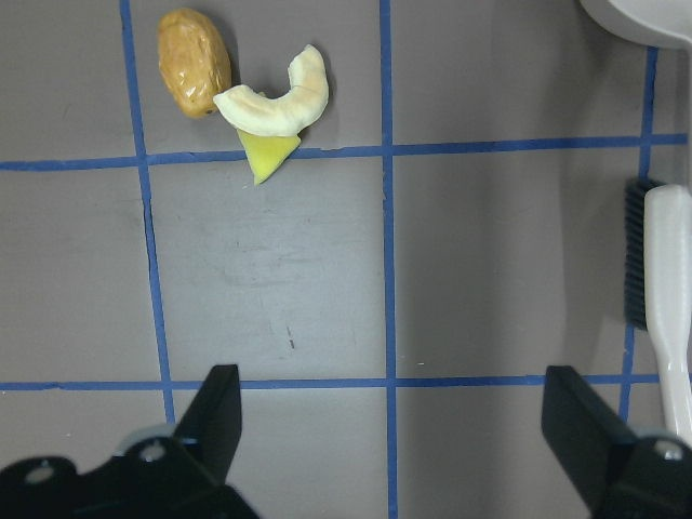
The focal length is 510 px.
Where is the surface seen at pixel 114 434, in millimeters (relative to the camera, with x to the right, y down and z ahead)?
(-261, 191, 547)

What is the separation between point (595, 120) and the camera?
1.536ft

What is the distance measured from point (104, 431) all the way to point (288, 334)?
0.23 meters

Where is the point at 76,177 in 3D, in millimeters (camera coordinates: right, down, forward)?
(-275, -79, 497)

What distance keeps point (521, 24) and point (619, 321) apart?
11.81 inches

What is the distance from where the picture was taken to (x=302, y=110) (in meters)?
0.43

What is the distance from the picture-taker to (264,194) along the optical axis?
0.49m

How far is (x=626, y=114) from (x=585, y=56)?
2.57 inches

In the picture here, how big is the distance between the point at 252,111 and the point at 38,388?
385mm

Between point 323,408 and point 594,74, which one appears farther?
point 323,408

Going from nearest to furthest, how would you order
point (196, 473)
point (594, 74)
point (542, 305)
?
point (196, 473) → point (594, 74) → point (542, 305)

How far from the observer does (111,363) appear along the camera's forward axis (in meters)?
0.53

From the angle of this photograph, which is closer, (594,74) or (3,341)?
(594,74)

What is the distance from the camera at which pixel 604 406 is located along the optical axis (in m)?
0.12

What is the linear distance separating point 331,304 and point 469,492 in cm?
25.5

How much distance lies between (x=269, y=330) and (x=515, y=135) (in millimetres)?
306

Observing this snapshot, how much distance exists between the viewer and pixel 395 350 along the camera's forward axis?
0.52m

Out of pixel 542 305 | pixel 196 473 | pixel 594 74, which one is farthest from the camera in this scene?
pixel 542 305

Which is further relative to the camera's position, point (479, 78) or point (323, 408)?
point (323, 408)

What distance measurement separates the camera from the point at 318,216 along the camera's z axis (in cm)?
49.4

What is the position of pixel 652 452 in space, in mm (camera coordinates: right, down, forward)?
(59, 39, 101)

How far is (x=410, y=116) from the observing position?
0.47 m

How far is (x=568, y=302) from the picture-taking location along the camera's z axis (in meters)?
0.50
